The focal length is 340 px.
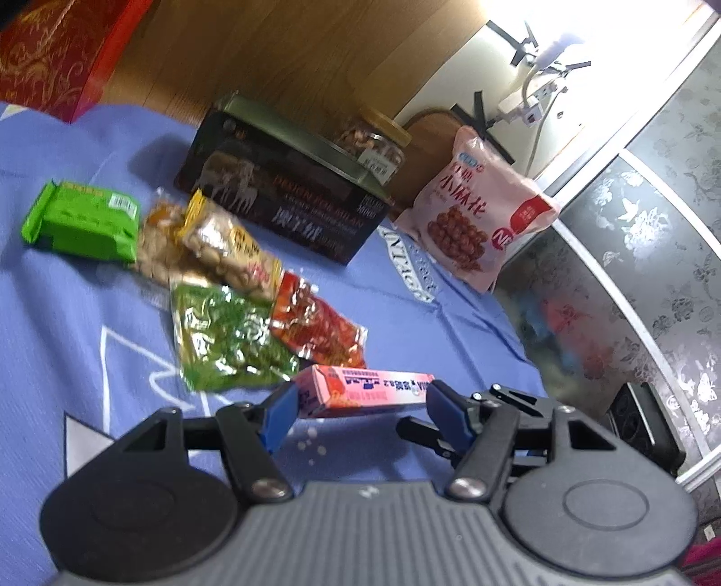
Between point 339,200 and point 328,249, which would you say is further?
point 328,249

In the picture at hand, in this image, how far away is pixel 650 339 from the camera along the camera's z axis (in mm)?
527

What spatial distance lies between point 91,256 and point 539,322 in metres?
0.830

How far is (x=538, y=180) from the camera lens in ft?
2.343

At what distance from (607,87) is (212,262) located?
3.034 feet

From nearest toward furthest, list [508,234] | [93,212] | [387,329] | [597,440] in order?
[597,440], [93,212], [387,329], [508,234]

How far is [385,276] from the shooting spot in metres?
0.422

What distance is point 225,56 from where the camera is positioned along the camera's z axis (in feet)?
1.040

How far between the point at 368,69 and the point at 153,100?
0.312 m

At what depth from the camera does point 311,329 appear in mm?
232

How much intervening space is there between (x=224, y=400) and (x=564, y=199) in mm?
849

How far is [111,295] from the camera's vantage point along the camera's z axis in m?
0.152

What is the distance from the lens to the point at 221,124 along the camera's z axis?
9.13 inches

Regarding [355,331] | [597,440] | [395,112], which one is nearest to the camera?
[597,440]

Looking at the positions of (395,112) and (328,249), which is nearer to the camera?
(328,249)

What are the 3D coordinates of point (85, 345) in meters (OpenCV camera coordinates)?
(-0.140, 0.017, 0.121)

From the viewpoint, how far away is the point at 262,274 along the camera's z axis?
0.764 ft

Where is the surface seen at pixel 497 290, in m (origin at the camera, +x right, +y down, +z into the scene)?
(0.335, -0.050, 0.831)

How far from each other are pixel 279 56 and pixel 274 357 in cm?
40.4

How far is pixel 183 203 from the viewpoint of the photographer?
0.785 feet

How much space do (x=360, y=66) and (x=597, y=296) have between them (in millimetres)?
668

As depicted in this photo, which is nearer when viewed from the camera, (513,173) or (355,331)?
(355,331)

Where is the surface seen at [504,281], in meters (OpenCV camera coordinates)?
(0.352, -0.075, 0.822)
